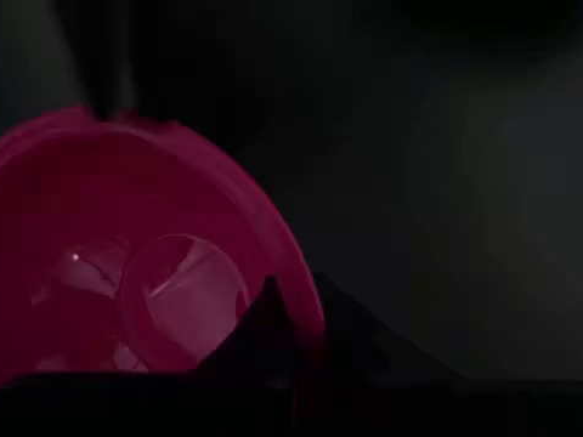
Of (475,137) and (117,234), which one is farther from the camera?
(475,137)

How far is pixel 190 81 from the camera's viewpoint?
17.0 cm

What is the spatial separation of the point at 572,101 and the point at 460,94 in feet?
0.190

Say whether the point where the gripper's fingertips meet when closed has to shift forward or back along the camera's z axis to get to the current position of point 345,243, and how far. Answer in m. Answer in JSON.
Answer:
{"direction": "forward", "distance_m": 0.058}

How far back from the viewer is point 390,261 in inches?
6.68

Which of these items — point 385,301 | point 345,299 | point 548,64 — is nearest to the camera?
point 345,299

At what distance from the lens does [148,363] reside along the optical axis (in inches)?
4.97

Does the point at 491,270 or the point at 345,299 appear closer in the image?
the point at 345,299

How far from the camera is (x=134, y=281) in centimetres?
13.0

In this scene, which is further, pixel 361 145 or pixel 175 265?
pixel 361 145

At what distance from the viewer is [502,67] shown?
0.200 meters

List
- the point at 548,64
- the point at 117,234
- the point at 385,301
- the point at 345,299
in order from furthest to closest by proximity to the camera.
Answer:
the point at 548,64, the point at 385,301, the point at 117,234, the point at 345,299

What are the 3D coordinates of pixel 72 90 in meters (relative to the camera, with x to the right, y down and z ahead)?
(-0.092, -0.054, 0.158)

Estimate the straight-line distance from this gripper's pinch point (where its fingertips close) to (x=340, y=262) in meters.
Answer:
0.059

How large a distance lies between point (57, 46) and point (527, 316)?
232mm

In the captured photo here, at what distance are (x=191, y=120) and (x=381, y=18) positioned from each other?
10.6 cm

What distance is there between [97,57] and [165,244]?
0.229 ft

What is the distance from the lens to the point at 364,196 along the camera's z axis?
0.174m

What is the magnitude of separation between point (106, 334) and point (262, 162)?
0.296ft

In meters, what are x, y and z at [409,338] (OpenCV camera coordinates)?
(0.048, 0.049, 0.165)

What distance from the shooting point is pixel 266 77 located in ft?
0.580

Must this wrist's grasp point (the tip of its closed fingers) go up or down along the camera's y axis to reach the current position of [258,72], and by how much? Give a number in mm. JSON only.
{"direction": "up", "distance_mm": 85}

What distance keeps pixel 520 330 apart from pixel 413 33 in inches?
5.65

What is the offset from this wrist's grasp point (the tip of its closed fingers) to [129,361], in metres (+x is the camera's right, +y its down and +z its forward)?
(-0.055, 0.029, 0.018)

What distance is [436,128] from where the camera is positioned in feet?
0.612

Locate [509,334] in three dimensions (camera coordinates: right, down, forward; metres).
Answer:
(0.091, 0.049, 0.173)

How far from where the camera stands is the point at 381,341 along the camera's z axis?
69 mm
